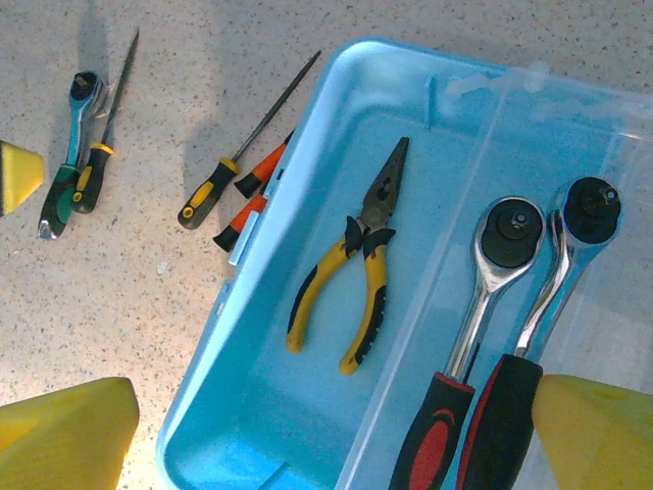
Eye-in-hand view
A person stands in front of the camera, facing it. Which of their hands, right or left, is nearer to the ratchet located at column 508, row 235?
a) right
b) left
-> b
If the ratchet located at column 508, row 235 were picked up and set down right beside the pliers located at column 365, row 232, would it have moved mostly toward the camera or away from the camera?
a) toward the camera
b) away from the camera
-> b
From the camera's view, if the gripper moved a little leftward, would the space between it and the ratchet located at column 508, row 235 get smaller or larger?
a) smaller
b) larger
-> b
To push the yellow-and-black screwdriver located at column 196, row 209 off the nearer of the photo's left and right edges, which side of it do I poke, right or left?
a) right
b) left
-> a
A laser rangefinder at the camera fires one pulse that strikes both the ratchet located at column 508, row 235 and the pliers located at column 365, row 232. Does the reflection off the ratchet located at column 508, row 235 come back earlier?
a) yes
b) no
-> a
